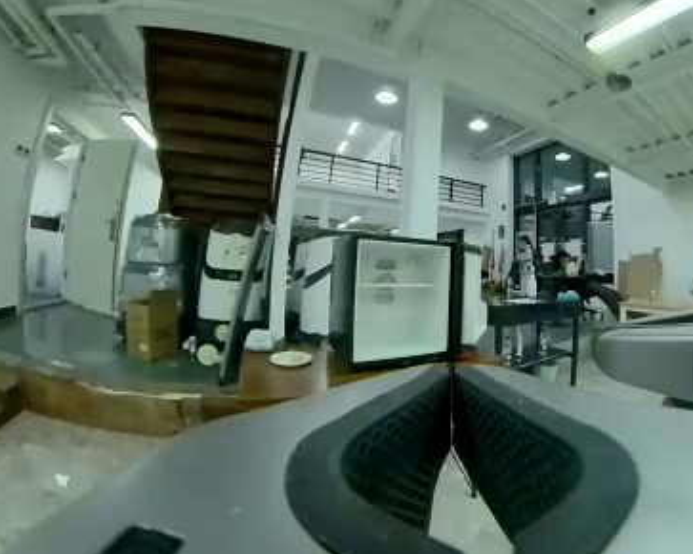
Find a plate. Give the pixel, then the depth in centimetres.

x=291, y=358, 151 centimetres

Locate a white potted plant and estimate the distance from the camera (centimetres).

I don't see any white potted plant in this image.

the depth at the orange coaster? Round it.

I can't tell, because I don't see any orange coaster.

